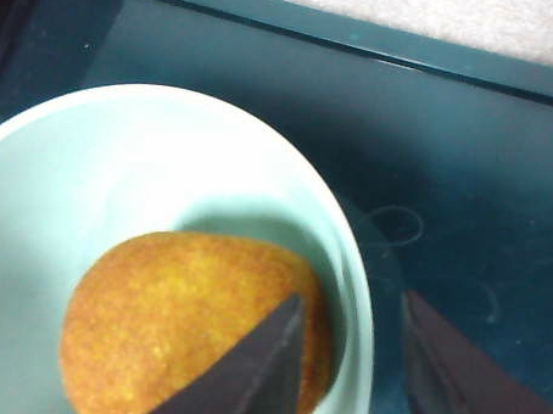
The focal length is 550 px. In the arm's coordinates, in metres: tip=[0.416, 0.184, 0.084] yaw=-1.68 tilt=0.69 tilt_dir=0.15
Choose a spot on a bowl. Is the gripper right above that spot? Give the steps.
Bowl: pixel (96, 169)
Where the gripper would land: (353, 311)
Error right in the picture ≈ -0.074 m
Error up in the picture ≈ 0.039 m
Picture right, in the arm's axes = (cos(yaw), sin(yaw)) = (cos(-1.68), sin(-1.68)) = (-0.109, -0.994)
Picture up, in the arm's axes = (-sin(yaw), cos(yaw)) = (0.994, -0.109)
Move = error right * picture right + error up * picture up = -0.074 * (-0.109, -0.994) + 0.039 * (0.994, -0.109) = (0.047, 0.069) m
Target = tip + move = (0.416, 0.184) + (0.047, 0.069) = (0.463, 0.253) m
Distance to move = sqrt(0.047^2 + 0.069^2) = 0.083 m
Lined up (within 0.02 m)? 0.083 >= 0.02, so no
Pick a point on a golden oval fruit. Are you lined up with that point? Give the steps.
Golden oval fruit: pixel (182, 328)
Where the gripper would land: (353, 311)
Error right in the picture ≈ -0.035 m
Error up in the picture ≈ -0.004 m
Picture right, in the arm's axes = (cos(yaw), sin(yaw)) = (cos(-1.68), sin(-1.68)) = (-0.109, -0.994)
Picture up, in the arm's axes = (-sin(yaw), cos(yaw)) = (0.994, -0.109)
Move = error right * picture right + error up * picture up = -0.035 * (-0.109, -0.994) + (-0.004) * (0.994, -0.109) = (0.000, 0.035) m
Target = tip + move = (0.416, 0.184) + (0.000, 0.035) = (0.416, 0.219) m
Distance to move = sqrt(0.000^2 + 0.035^2) = 0.035 m
Lined up (within 0.02 m)? 0.035 >= 0.02, so no
